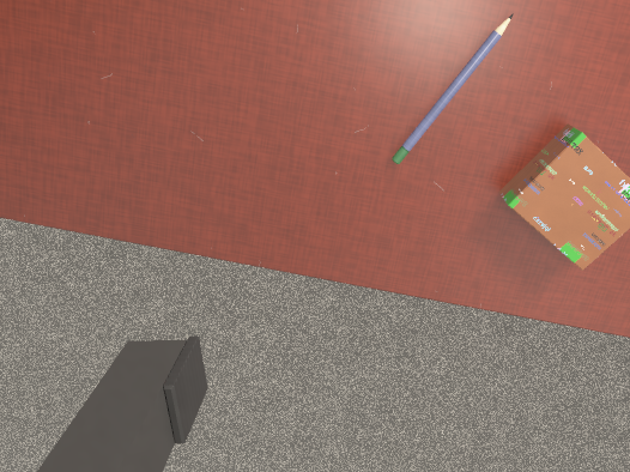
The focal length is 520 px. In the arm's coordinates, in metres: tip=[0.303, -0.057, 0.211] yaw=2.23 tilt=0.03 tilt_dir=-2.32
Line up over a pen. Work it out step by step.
Pen: at (450, 91)
Where the gripper would land: (389, 107)
Error right in the picture ~ 0.046 m
Error up in the picture ~ 0.011 m
Picture right, in the arm's axes = (cos(yaw), sin(yaw)) = (cos(2.23), sin(2.23)) = (-0.612, 0.790)
Picture up, in the arm's axes = (-sin(yaw), cos(yaw)) = (-0.790, -0.612)
Move = error right * picture right + error up * picture up = 0.046 * (-0.612, 0.790) + 0.011 * (-0.790, -0.612) = (-0.037, 0.030) m
Goal = tip + move = (0.303, -0.057) + (-0.037, 0.030) = (0.266, -0.027) m
Distance to move = sqrt((-0.037)**2 + 0.030**2) = 0.048 m
Lined up before moving (within 0.02 m)? 0.048 >= 0.02, so no
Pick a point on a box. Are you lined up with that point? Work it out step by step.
Box: at (576, 197)
Where the gripper would land: (389, 107)
Error right in the picture ~ 0.140 m
Error up in the picture ~ -0.066 m
Picture right, in the arm's axes = (cos(yaw), sin(yaw)) = (cos(2.23), sin(2.23)) = (-0.612, 0.790)
Picture up, in the arm's axes = (-sin(yaw), cos(yaw)) = (-0.790, -0.612)
Move = error right * picture right + error up * picture up = 0.140 * (-0.612, 0.790) + (-0.066) * (-0.790, -0.612) = (-0.034, 0.151) m
Goal = tip + move = (0.303, -0.057) + (-0.034, 0.151) = (0.269, 0.094) m
Distance to move = sqrt((-0.034)**2 + 0.151**2) = 0.155 m
Lined up (within 0.02 m)? 0.155 >= 0.02, so no
